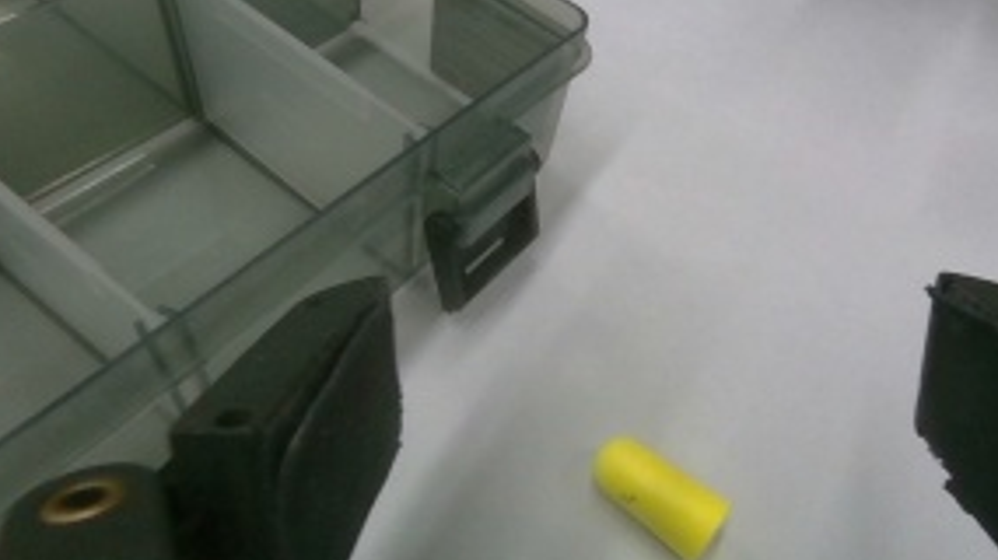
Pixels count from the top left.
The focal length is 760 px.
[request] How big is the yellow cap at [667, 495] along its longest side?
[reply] 2.4 cm
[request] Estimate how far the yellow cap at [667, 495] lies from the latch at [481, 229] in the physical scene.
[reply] 5.7 cm
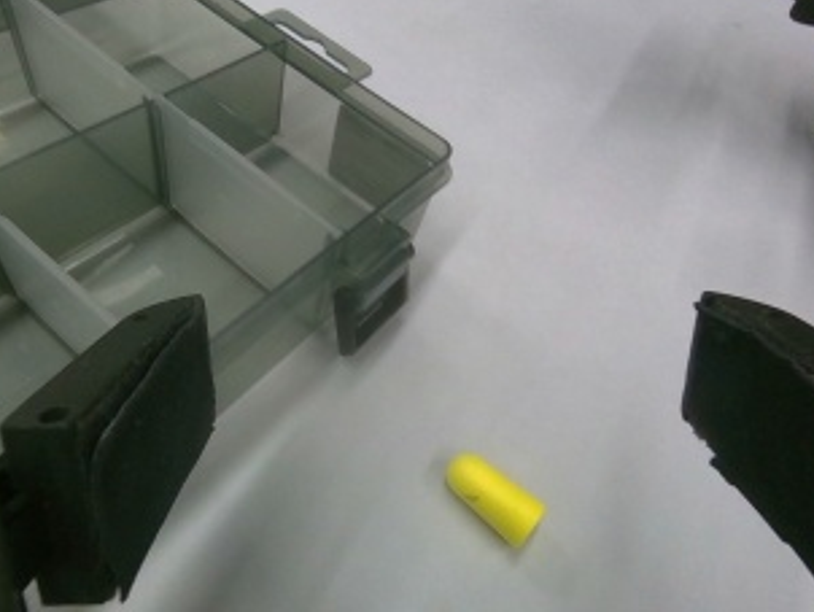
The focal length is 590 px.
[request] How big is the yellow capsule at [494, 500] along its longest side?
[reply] 2.5 cm
